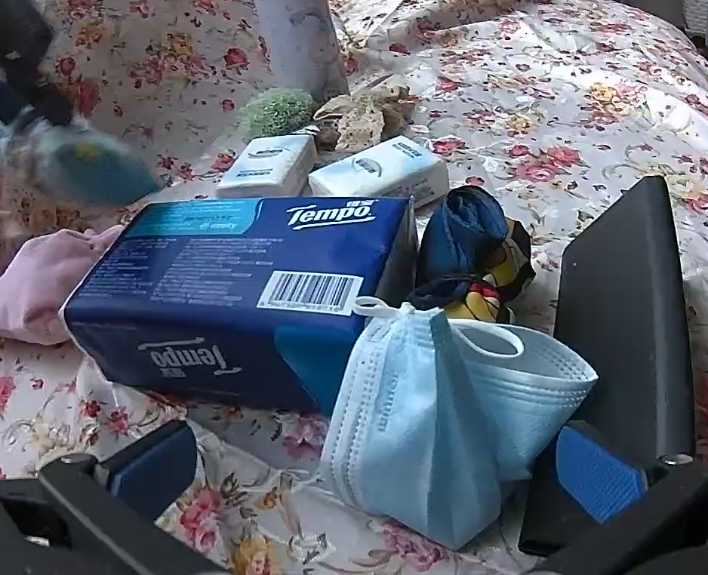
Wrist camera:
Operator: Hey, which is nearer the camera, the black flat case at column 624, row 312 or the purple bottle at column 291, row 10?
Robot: The black flat case.
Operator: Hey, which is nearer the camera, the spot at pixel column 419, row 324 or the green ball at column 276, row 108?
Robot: The spot at pixel column 419, row 324.
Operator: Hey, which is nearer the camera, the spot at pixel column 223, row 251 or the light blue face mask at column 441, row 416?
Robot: The light blue face mask at column 441, row 416.
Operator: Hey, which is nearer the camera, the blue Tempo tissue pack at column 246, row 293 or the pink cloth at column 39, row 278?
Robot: The blue Tempo tissue pack.
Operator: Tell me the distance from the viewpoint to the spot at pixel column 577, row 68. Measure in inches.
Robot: 18 in.
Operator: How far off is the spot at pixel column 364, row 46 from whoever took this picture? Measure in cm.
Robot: 56 cm.
